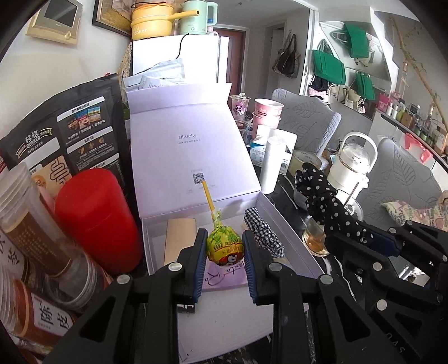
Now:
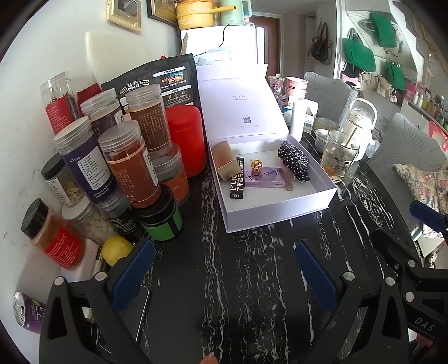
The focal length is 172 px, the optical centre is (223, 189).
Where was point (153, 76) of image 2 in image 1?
[56, 119]
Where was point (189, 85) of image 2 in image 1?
[111, 128]
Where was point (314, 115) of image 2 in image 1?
[291, 152]
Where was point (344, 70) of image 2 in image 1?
[312, 84]
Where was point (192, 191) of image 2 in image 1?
hidden
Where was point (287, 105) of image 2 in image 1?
[255, 139]
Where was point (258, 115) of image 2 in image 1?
[215, 168]
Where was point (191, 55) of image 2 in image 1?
[115, 75]
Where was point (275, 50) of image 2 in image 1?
[238, 64]
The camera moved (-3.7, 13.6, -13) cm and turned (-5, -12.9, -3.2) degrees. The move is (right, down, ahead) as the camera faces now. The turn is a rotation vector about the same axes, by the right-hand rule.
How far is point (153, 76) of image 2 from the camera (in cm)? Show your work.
Match in image 1: (56, 119)
Lens distortion: too large to triangulate
Estimated depth ≈ 31.4 cm
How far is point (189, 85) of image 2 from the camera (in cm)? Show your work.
Match in image 1: (111, 128)
Lens distortion: too large to triangulate
Estimated depth ≈ 37.4 cm
